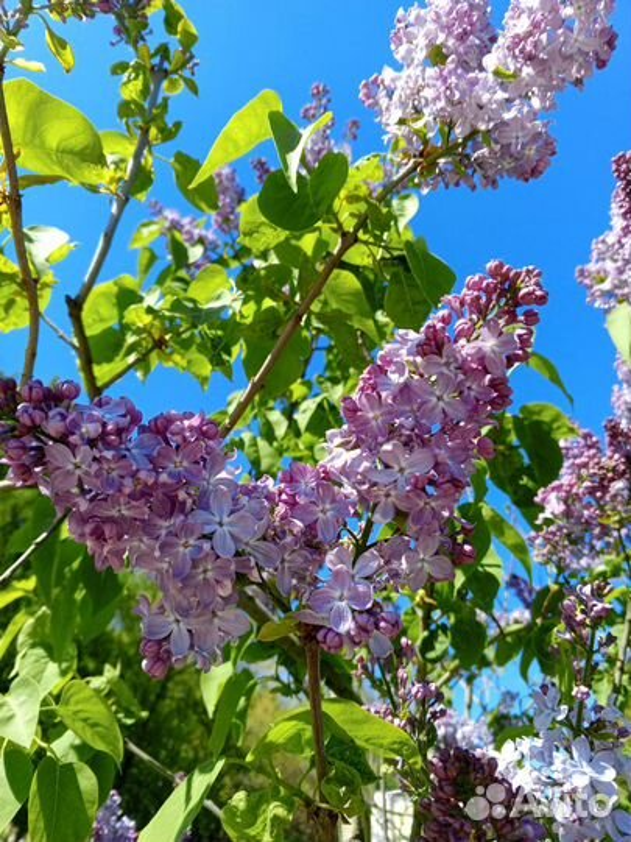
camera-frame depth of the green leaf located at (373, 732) About 76.2 cm
